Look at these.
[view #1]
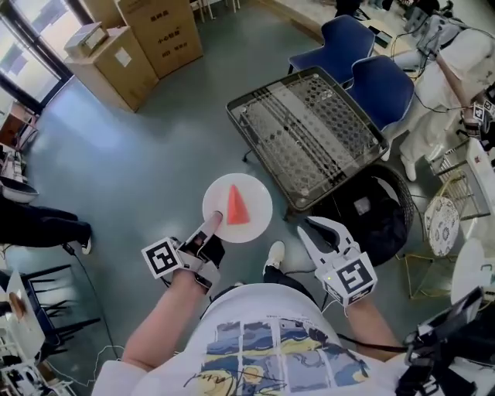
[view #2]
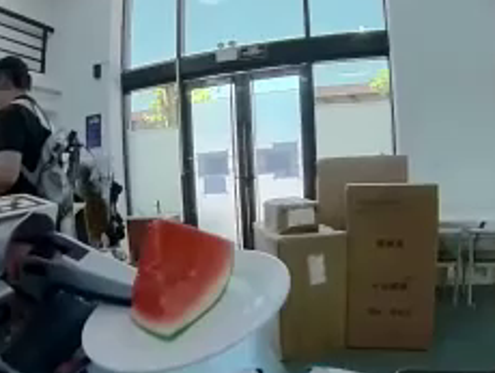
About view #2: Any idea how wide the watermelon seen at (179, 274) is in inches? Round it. Approx. 2 in.
